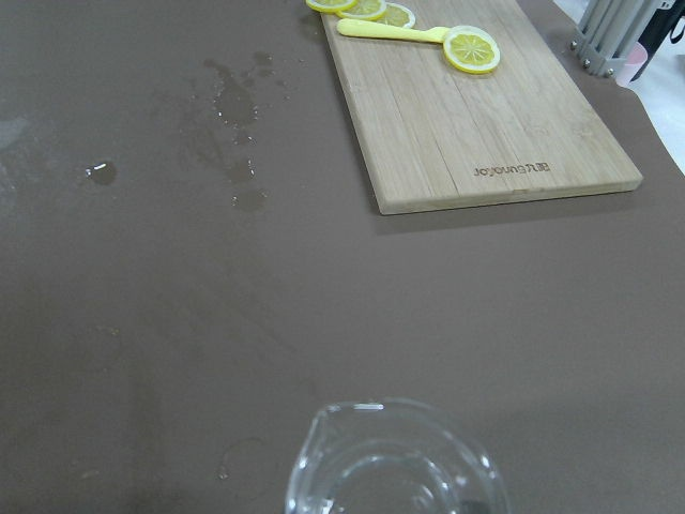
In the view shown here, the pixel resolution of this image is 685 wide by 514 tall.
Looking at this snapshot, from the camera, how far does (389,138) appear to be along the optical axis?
1.435 ft

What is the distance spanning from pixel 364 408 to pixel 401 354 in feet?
0.15

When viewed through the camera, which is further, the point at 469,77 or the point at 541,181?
the point at 469,77

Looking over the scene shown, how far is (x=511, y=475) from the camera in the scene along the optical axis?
29.9 centimetres

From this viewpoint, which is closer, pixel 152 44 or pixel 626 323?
pixel 626 323

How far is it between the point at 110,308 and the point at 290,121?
0.760ft

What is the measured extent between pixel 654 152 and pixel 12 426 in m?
0.57

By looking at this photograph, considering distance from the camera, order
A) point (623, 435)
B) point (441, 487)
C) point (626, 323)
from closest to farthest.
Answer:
point (441, 487) → point (623, 435) → point (626, 323)

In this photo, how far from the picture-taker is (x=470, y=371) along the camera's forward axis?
1.100 feet

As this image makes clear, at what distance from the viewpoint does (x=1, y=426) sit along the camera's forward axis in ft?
0.94

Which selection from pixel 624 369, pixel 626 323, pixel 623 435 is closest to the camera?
pixel 623 435

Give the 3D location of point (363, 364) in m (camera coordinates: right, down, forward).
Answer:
(0.013, 0.073, 0.331)

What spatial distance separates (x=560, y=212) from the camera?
427 mm

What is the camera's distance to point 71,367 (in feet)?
1.02

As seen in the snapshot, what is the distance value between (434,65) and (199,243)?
0.30 m

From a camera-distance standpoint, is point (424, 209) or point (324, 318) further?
point (424, 209)

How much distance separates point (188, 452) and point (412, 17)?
1.593ft

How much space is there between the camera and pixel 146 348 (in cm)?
32.4

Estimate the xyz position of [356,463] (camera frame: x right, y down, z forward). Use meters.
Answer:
(0.008, 0.124, 0.294)

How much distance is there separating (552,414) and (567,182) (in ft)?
0.67

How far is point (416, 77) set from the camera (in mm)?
492

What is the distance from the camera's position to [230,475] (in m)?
0.28

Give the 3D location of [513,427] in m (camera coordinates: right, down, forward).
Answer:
(0.108, 0.110, 0.316)
